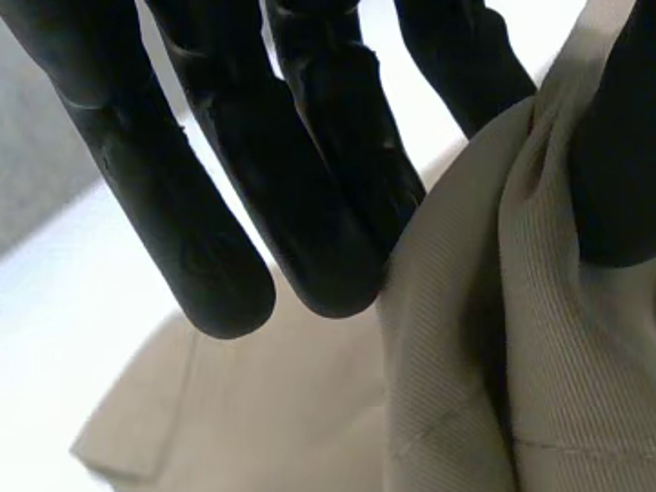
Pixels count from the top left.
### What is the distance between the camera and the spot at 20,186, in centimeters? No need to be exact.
74 centimeters

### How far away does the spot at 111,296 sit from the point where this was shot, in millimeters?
582 millimeters

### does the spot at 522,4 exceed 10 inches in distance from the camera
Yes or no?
yes

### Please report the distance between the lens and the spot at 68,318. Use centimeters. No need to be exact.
59 centimeters

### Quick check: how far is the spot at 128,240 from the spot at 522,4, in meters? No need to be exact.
0.39 meters

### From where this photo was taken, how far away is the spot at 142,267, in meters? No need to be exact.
0.59 meters

